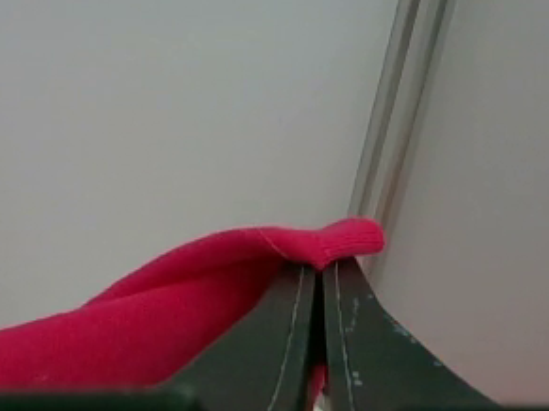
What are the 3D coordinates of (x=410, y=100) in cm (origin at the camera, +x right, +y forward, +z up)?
(10.9, 58.1, 8.4)

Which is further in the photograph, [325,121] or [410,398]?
[325,121]

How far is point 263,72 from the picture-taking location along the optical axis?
1.643 ft

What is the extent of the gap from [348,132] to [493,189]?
0.12 m

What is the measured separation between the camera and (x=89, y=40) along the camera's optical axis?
41.3 cm

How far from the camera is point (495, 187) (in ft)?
1.77

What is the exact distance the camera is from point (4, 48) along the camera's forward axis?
0.39 meters

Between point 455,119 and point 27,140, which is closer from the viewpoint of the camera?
point 27,140

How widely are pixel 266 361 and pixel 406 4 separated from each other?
0.50 m

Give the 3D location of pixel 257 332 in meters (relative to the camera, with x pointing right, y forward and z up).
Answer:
(-0.002, 0.100, -0.017)

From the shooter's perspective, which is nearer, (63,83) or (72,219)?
(63,83)

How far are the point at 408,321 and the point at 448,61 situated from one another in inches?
8.96

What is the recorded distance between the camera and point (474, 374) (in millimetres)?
586

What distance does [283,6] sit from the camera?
1.583 feet

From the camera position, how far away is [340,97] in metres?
0.56

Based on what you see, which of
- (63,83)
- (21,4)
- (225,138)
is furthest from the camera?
(225,138)

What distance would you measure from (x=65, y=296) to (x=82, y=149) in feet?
0.36

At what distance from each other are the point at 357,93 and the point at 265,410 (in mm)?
512

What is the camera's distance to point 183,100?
472mm

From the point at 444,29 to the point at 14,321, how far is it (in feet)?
1.21

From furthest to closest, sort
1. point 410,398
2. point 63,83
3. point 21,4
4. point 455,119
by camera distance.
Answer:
point 455,119, point 63,83, point 21,4, point 410,398

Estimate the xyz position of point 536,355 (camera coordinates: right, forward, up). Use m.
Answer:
(0.193, 0.533, -0.110)

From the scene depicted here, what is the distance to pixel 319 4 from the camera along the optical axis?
1.640 ft
